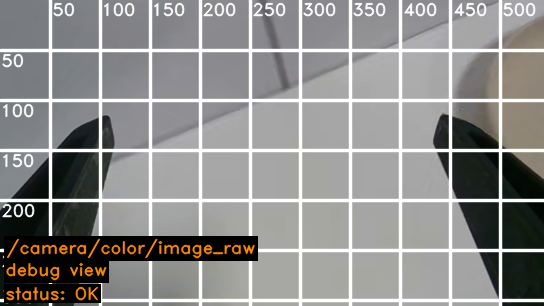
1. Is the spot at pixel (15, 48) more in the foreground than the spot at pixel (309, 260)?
Yes
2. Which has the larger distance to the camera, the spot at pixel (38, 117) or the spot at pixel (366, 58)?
spot at pixel (366, 58)
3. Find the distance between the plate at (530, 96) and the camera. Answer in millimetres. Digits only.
419
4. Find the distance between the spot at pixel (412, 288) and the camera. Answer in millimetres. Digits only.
372
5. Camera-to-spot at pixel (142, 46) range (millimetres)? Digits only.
368
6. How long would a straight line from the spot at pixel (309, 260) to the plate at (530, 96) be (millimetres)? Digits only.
243
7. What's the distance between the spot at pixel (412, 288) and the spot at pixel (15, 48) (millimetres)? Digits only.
356
